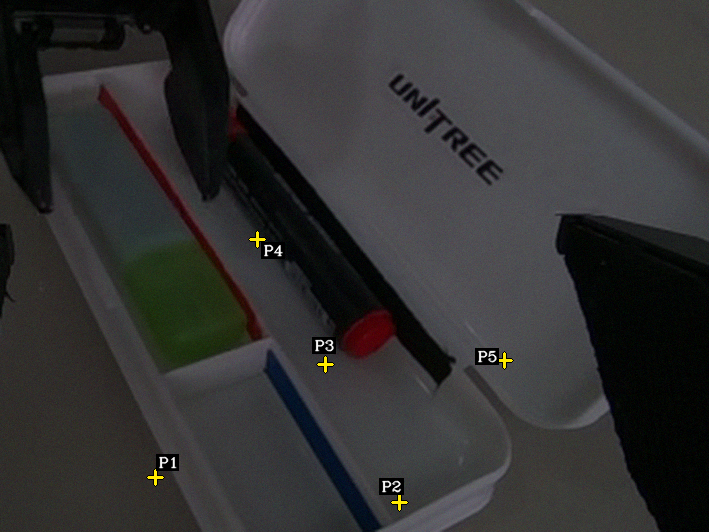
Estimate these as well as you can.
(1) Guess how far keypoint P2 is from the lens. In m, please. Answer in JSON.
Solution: {"result_m": 0.231}
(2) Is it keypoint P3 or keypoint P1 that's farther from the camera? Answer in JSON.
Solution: {"result": "keypoint P3"}
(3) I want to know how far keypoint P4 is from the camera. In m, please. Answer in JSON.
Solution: {"result_m": 0.286}
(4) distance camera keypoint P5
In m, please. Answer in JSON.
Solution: {"result_m": 0.260}
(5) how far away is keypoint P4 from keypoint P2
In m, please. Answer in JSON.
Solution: {"result_m": 0.102}
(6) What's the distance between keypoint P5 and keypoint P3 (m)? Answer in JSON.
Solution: {"result_m": 0.054}
